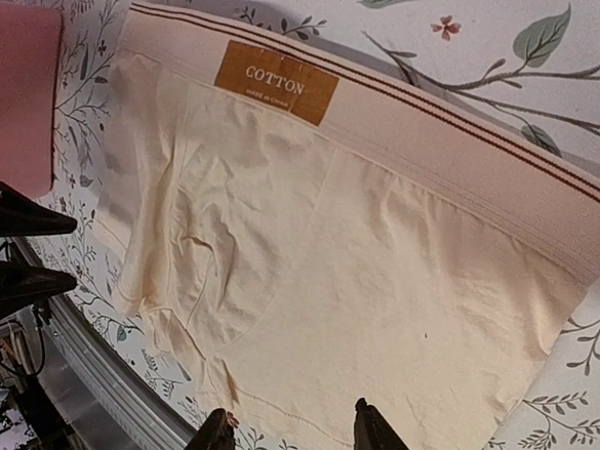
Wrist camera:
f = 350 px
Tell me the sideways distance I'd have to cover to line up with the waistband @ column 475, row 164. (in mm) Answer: right by 71 millimetres
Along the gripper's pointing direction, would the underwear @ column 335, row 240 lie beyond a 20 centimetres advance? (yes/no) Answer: no
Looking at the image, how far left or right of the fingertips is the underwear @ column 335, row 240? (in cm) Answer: right by 2.1 centimetres
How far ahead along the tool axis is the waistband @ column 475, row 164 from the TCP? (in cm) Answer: ~5.9 centimetres
